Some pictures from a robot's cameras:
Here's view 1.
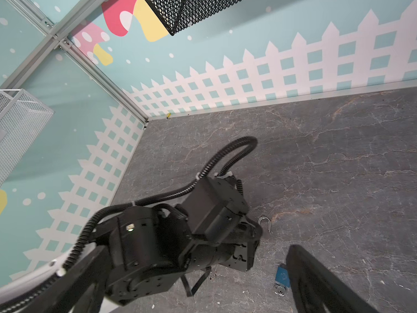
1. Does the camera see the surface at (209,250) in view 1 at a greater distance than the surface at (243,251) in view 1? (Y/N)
N
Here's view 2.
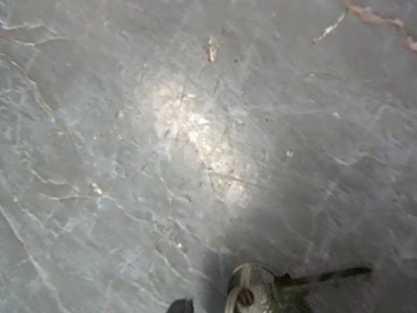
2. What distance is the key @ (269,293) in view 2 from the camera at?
10.3 cm
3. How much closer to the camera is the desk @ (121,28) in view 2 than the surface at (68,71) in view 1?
53.8 cm
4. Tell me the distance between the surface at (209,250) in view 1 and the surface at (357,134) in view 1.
39.3 cm
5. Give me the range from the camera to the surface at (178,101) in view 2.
10.1 cm
